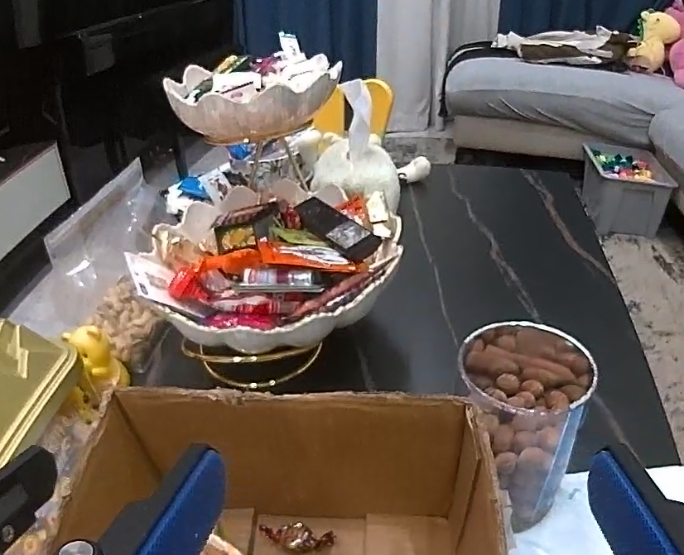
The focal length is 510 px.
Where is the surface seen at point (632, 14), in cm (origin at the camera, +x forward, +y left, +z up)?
(197.4, -137.1, 133.0)

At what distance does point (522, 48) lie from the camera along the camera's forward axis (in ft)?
5.651

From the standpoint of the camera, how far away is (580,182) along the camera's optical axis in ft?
5.664

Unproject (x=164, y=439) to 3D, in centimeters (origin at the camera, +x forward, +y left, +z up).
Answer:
(32.5, 12.5, -10.9)

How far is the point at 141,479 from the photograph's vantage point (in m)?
0.322

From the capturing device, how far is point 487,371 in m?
0.345

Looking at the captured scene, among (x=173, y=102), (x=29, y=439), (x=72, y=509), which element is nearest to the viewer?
(x=72, y=509)

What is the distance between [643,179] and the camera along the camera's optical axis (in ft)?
4.511

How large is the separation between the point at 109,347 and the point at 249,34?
2.260 metres

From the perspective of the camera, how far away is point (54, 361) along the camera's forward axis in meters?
0.395

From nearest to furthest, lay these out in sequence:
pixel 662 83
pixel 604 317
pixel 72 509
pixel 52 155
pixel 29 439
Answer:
pixel 72 509
pixel 29 439
pixel 604 317
pixel 52 155
pixel 662 83

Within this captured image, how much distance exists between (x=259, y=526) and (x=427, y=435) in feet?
0.545

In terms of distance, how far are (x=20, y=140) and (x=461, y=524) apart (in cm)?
187.1

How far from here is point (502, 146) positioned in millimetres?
1711

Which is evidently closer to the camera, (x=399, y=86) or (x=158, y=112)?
(x=158, y=112)

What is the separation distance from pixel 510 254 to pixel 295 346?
371 millimetres

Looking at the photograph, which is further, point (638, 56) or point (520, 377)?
point (638, 56)

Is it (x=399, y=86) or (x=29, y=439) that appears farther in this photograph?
(x=399, y=86)

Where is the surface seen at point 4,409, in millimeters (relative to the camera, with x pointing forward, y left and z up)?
(337, 275, -99)

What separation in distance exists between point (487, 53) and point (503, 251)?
1525 millimetres

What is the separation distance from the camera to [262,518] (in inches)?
14.66

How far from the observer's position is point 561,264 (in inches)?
26.22

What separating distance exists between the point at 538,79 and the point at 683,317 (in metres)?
0.956
